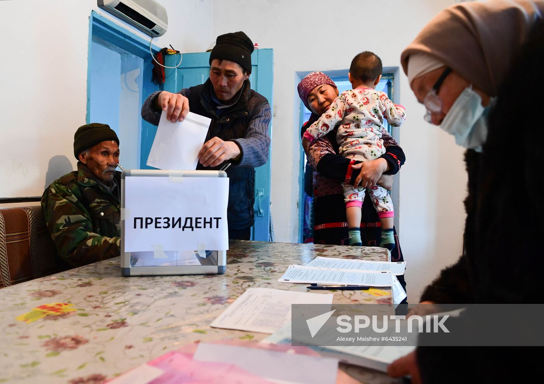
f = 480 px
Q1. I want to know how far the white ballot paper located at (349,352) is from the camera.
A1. Depth: 0.883 m.

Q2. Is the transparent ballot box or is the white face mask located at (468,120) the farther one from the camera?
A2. The transparent ballot box is deeper.

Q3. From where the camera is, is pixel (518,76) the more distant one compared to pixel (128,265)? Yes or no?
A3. no

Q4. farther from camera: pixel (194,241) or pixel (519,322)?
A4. Farther: pixel (194,241)

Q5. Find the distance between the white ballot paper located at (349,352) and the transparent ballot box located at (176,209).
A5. ~0.648 m

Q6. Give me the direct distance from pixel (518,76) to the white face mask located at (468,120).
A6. The distance is about 0.140 m.

